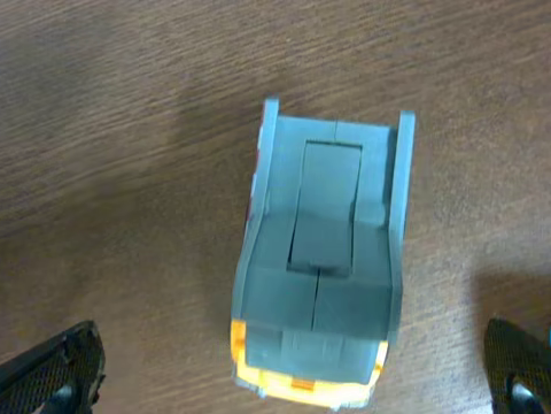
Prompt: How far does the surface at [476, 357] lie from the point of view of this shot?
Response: 16.4 cm.

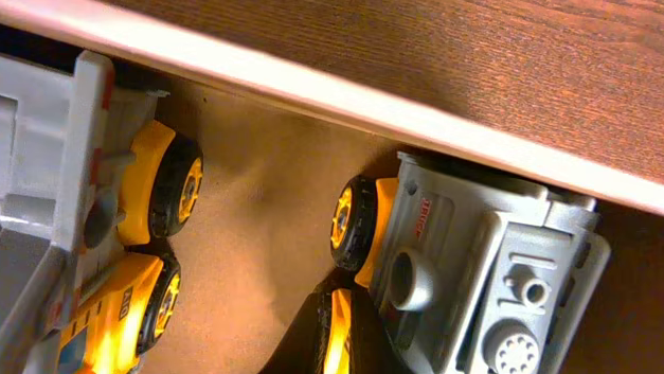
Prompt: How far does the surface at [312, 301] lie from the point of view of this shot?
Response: 8.5 cm.

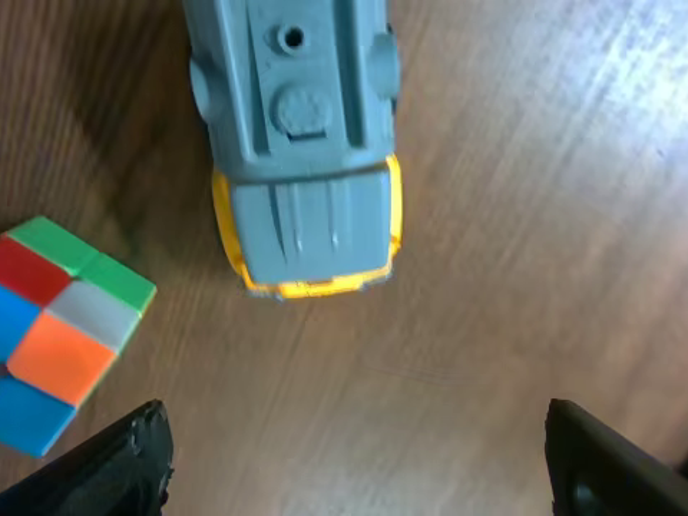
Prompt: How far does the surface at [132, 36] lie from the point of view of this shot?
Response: 15.5 cm.

